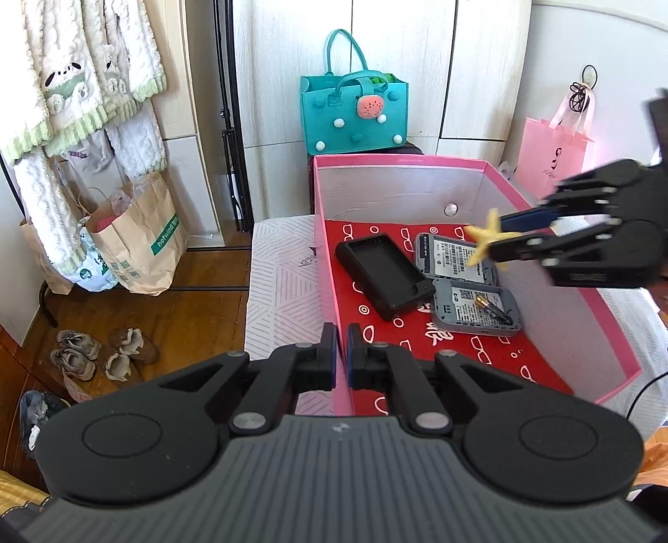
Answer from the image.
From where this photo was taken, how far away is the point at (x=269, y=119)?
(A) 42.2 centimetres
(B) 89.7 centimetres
B
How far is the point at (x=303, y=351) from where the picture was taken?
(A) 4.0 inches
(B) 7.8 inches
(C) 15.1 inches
A
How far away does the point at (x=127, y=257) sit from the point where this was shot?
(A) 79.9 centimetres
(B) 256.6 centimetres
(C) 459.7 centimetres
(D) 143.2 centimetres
A
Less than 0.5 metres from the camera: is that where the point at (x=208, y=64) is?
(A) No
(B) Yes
A
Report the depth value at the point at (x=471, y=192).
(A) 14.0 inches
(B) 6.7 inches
A
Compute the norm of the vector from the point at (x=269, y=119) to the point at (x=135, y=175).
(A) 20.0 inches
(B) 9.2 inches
A
